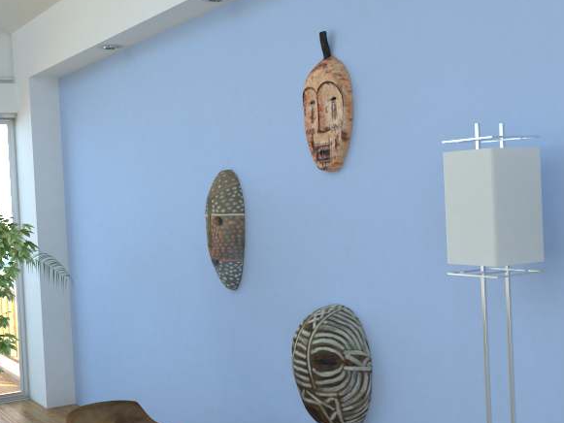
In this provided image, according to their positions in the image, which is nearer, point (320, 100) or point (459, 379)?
point (459, 379)

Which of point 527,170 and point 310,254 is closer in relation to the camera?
point 527,170

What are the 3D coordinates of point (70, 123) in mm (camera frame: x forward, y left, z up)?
(5552, 1380, 573)

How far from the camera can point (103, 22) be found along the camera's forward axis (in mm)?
4454

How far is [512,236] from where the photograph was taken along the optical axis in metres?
2.23

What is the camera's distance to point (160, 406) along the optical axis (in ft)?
15.0

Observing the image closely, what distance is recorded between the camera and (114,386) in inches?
202

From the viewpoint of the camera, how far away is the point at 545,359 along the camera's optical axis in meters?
2.41

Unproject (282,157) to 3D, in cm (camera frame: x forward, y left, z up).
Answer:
(346, 0, 22)

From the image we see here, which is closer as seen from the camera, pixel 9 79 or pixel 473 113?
pixel 473 113

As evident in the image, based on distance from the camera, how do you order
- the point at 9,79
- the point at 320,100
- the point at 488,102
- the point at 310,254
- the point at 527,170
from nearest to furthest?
the point at 527,170
the point at 488,102
the point at 320,100
the point at 310,254
the point at 9,79

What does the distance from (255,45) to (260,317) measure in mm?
1148

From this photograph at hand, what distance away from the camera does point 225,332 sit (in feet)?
12.9

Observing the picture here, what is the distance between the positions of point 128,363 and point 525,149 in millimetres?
3239

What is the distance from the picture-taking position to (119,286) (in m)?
4.98

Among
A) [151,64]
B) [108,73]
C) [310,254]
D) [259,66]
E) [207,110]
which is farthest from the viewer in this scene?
[108,73]

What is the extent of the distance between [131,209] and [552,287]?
288cm

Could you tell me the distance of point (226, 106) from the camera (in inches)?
150

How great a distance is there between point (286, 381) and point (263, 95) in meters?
1.18

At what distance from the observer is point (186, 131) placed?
13.6 feet

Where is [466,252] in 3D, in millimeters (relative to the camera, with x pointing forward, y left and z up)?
(2287, -482, -108)

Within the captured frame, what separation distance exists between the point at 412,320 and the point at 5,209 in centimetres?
389

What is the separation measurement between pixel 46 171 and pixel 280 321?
2.73 m
